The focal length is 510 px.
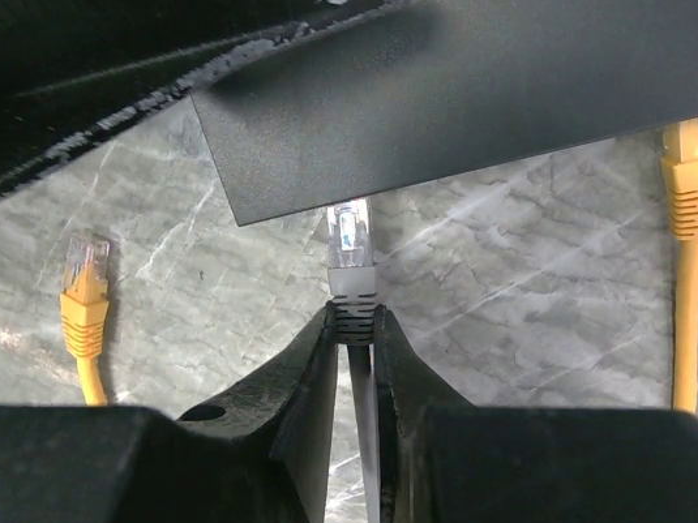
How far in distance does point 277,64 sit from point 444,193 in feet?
0.194

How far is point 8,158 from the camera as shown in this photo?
71mm

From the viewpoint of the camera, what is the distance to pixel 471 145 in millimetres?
117

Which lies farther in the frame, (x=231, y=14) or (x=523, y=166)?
(x=523, y=166)

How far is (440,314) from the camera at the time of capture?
0.162 m

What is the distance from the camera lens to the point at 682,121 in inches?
4.24

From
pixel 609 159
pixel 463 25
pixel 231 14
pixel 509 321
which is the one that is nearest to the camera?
pixel 231 14

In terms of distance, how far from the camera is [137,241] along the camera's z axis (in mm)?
173

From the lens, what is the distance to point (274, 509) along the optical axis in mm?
62

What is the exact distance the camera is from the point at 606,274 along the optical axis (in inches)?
5.82

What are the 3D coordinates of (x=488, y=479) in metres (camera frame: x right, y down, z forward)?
(0.009, 0.013, 0.031)

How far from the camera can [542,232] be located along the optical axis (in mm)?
147

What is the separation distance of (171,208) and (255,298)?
0.039 m

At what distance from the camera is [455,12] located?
10.8 cm

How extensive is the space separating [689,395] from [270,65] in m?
0.155

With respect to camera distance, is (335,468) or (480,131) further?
(335,468)

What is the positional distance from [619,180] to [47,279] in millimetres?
189

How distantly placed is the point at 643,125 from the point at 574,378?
86 millimetres

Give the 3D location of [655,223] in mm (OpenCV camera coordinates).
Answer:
(87, -11, 140)

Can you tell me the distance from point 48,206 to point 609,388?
0.635 feet

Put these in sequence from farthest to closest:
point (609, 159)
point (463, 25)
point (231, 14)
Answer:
1. point (609, 159)
2. point (463, 25)
3. point (231, 14)

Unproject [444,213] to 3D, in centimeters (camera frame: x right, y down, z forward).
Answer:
(2.8, -1.4, 15.0)

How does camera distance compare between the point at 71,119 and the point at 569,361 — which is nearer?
the point at 71,119
